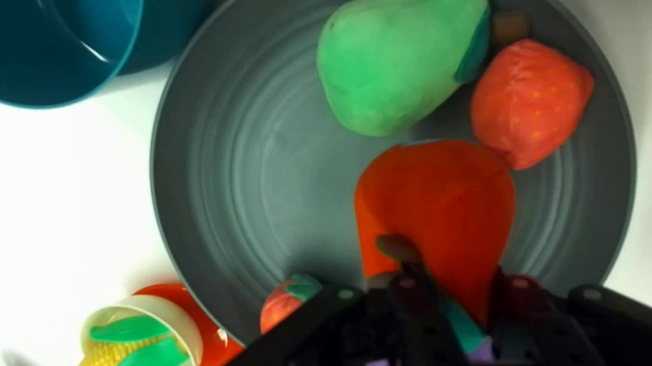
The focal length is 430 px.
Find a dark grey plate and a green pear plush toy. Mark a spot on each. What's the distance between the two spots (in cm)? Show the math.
Dark grey plate: pixel (258, 163), depth ≈ 25.4 cm
Green pear plush toy: pixel (404, 47), depth ≈ 17.0 cm
Difference across the image ≈ 8.5 cm
Depth difference = 25.4 - 17.0 = 8.4 cm
Straight-line distance = √(difference across the image² + depth difference²) = √(8.5² + 8.4²) = 12.0 cm
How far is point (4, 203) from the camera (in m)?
0.29
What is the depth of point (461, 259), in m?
0.13
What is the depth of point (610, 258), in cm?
22.2
